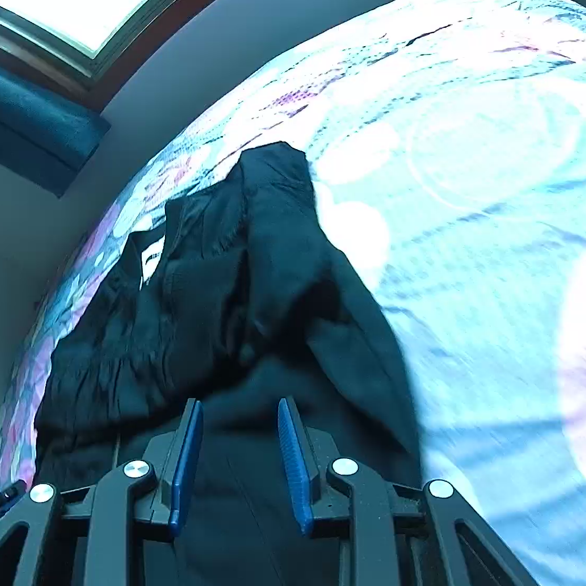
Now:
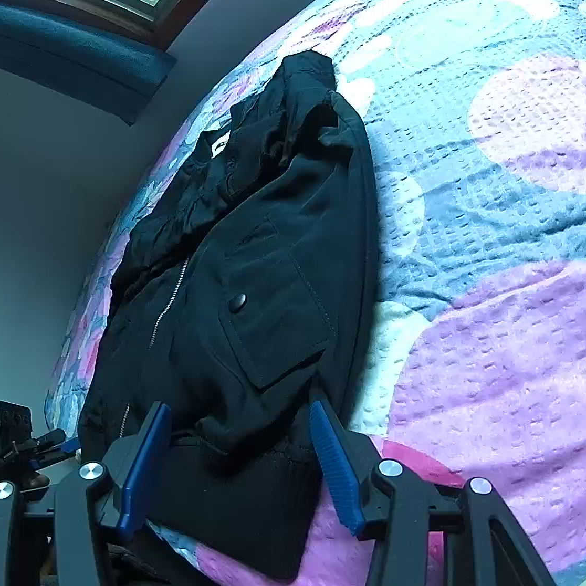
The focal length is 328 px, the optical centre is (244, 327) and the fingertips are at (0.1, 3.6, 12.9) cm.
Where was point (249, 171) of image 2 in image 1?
[194, 357]
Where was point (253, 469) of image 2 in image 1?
out of view
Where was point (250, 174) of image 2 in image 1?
[196, 361]
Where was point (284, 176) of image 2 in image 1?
[252, 393]
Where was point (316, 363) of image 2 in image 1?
out of view
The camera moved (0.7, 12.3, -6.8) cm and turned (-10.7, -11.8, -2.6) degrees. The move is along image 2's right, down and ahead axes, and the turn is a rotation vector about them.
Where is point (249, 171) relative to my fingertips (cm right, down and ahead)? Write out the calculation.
Match in image 1: (194, 357)
Lens distortion: too large to triangulate
Estimated depth ≈ 27.6 cm
Right of the camera ≈ 0.4 cm
Down from the camera ≈ -14.2 cm
Offset = (right, down, depth) − fingertips = (0.4, -14.2, 27.6) − (0.1, 3.6, 12.9) = (0.3, -17.8, 14.7) cm
Between the fingers? no
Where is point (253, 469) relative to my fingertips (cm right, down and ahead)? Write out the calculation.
Match in image 1: out of view, so can't triangulate
Estimated depth ≈ 15.6 cm
Right of the camera ≈ 0.5 cm
Down from the camera ≈ 7.3 cm
Offset = (right, down, depth) − fingertips = (0.5, 7.3, 15.6) − (0.1, 3.6, 12.9) = (0.4, 3.7, 2.7) cm
Between the fingers? no
